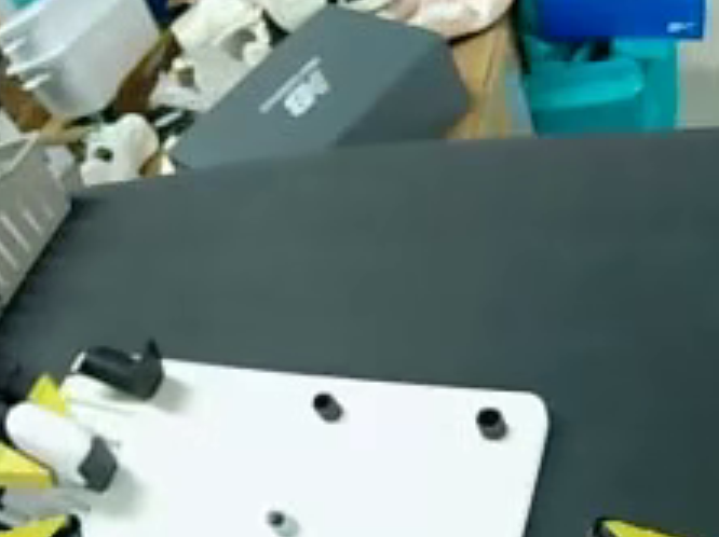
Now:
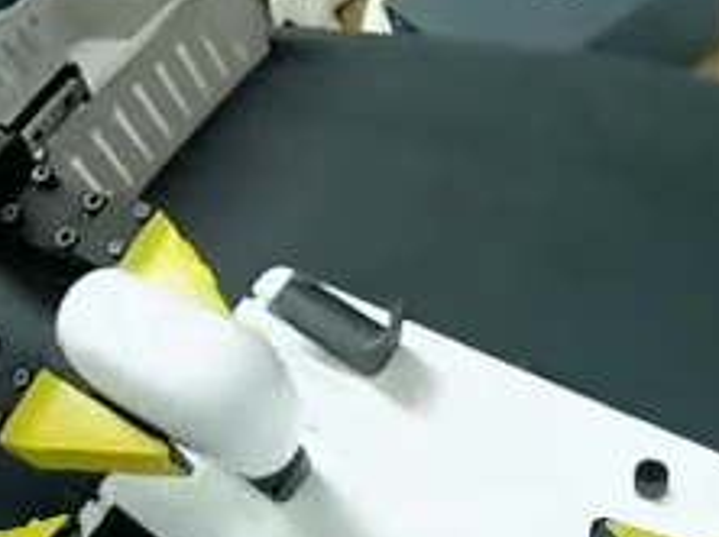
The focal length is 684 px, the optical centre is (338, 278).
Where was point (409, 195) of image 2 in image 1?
[171, 284]
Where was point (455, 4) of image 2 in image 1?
[220, 142]
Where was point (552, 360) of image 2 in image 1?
[267, 360]
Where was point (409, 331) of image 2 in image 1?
[173, 365]
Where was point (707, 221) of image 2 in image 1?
[367, 243]
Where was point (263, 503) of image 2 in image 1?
[89, 496]
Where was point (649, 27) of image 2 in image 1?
[383, 121]
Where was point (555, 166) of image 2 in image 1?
[265, 238]
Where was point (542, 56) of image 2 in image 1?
[258, 165]
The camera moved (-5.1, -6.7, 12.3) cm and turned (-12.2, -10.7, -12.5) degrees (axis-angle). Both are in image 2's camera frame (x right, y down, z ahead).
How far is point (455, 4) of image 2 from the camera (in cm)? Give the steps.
In image 1: (220, 142)
Lens distortion: too large to triangulate
Depth ≈ 62.6 cm
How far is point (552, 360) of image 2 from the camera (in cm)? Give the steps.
In image 1: (267, 360)
Lens distortion: too large to triangulate
Depth ≈ 25.1 cm
